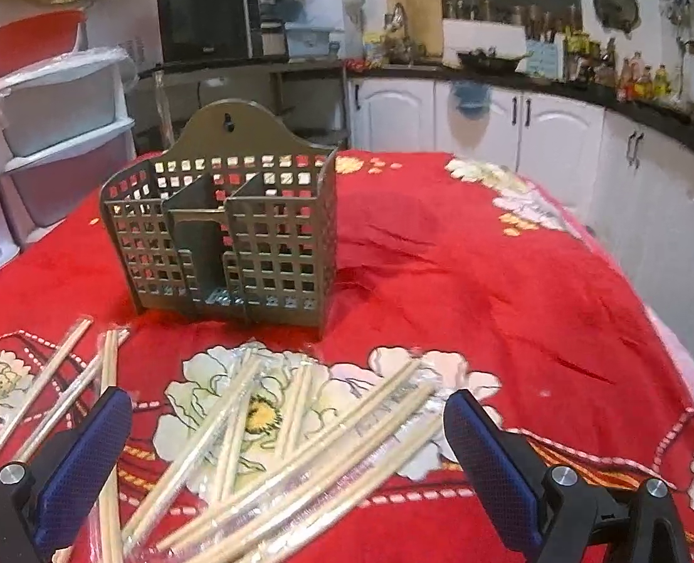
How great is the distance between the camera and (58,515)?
5.2 cm

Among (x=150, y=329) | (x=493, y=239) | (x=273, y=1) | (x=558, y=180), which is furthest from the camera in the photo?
(x=558, y=180)

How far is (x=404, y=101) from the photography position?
165.4cm

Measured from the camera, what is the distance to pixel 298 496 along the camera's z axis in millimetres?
167

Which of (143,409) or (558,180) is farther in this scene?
(558,180)

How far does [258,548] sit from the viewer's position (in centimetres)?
14.1

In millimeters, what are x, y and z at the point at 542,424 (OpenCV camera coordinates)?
(123, 86, 203)

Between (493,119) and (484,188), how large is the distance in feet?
4.114

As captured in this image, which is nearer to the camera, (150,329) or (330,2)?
(150,329)

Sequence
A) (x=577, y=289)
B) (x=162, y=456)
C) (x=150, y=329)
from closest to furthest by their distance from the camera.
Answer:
(x=162, y=456) → (x=150, y=329) → (x=577, y=289)

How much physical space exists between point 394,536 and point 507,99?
1.758 metres

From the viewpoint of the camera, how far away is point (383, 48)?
6.154ft

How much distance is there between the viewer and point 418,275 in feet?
1.083

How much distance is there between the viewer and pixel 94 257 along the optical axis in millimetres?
380

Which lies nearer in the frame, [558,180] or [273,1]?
[273,1]

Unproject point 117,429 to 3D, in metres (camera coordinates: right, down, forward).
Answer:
(-0.064, 0.043, 0.089)

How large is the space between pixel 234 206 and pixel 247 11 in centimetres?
111.6

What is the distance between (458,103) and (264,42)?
2.911ft

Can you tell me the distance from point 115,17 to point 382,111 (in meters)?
1.278

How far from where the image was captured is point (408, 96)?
5.370 ft

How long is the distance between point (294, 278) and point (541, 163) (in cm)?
169.2

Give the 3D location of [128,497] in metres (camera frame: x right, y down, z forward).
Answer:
(-0.111, 0.116, 0.156)

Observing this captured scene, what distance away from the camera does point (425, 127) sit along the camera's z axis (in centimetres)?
169.0
